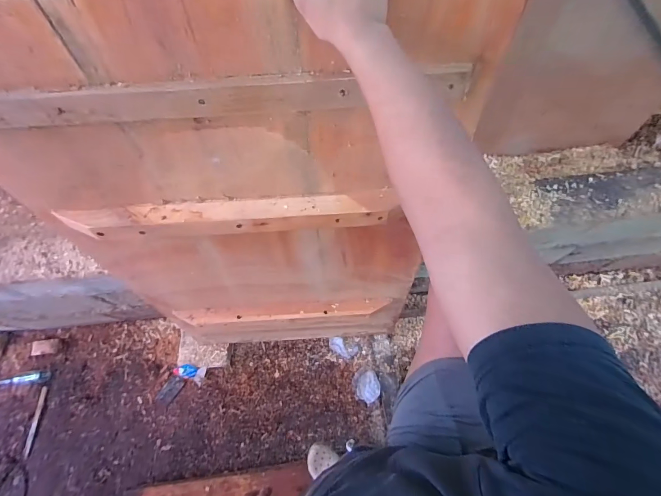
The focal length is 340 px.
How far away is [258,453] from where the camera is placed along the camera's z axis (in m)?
1.343

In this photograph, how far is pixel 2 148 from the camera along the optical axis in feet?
1.663

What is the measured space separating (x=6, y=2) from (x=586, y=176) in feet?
4.025

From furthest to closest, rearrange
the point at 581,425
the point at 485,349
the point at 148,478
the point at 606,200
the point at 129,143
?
the point at 148,478 > the point at 606,200 > the point at 129,143 > the point at 485,349 > the point at 581,425

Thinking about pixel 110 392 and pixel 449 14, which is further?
pixel 110 392

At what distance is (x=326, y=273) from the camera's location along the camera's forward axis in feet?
3.070

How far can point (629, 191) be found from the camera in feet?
3.104

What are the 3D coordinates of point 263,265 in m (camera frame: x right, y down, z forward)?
(-0.171, 0.044, 0.871)

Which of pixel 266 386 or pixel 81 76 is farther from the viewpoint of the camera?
pixel 266 386

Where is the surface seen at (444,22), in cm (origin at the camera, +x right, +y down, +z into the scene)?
(13.3, -26.2, 39.8)

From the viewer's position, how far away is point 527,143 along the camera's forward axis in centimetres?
99.4

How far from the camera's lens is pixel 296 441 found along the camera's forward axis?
4.463ft

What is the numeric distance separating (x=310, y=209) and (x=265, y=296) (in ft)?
1.488

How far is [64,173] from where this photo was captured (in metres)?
0.561

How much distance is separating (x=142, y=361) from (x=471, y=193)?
1.641 metres

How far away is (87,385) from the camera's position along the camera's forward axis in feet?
4.857

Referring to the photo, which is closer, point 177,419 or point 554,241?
point 554,241

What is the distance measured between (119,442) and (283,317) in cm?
95.0

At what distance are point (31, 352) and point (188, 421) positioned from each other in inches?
30.00

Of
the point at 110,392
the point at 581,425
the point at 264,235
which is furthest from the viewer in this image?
the point at 110,392

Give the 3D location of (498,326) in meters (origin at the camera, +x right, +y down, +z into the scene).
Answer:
(0.111, 0.052, 0.226)

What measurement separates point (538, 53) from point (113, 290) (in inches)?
52.10

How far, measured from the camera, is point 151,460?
1.347m
